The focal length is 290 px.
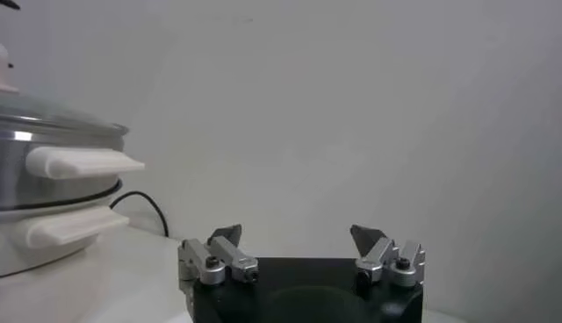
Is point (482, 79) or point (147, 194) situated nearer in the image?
point (482, 79)

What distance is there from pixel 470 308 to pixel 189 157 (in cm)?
58.6

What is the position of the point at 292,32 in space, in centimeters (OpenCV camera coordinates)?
(1.6, -24.9, 54.6)

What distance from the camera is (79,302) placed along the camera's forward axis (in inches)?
11.90

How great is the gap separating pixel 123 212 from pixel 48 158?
0.454 metres

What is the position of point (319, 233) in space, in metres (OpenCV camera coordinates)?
(0.066, 0.132, 0.542)

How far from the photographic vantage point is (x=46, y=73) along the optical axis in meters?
0.656

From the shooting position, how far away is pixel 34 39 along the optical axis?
659mm

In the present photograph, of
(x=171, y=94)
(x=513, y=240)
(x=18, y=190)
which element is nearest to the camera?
(x=18, y=190)

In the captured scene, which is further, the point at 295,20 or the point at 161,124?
the point at 161,124

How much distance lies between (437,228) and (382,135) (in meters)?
0.186

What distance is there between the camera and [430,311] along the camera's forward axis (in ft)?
1.620

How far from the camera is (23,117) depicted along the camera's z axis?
21.2 cm

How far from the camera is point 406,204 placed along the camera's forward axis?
50.6 centimetres

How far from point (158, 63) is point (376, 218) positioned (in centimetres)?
53.7

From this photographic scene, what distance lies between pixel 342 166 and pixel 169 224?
0.380 m

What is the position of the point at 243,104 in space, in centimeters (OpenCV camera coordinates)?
(-8.0, -11.5, 57.0)

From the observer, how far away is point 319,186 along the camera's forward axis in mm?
541

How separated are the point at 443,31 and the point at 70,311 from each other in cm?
64.4

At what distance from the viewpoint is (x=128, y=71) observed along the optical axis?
61.7 cm

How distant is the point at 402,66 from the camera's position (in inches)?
19.74

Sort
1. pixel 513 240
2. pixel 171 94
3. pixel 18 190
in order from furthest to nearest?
pixel 171 94, pixel 513 240, pixel 18 190

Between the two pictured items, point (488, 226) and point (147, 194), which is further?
point (147, 194)
